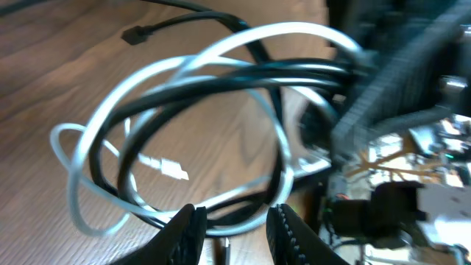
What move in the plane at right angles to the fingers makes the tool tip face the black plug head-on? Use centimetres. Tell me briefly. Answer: 11.7 centimeters left and 5.2 centimeters up, then it's aligned.
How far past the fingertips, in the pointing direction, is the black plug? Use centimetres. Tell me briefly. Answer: 22.4 centimeters along the approach axis.
